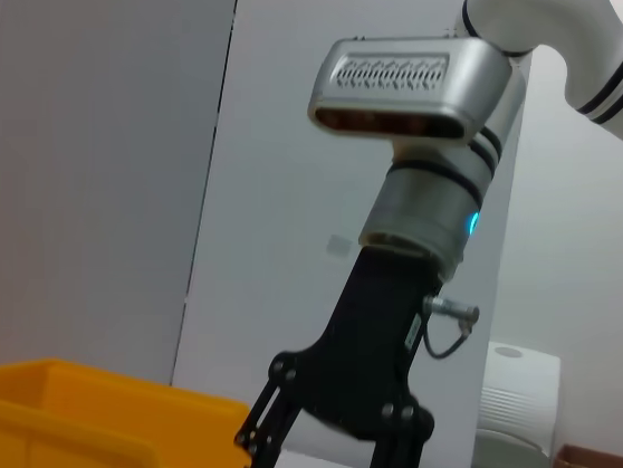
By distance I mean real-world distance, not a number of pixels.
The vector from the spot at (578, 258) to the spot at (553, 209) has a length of 20.0 cm.
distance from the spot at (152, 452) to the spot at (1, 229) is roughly 28.8 cm
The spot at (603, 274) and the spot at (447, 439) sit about 187.0 cm from each other.
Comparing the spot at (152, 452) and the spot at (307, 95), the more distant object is the spot at (307, 95).
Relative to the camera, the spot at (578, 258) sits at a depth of 248.8 cm.
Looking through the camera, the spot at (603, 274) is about 246.9 cm away.
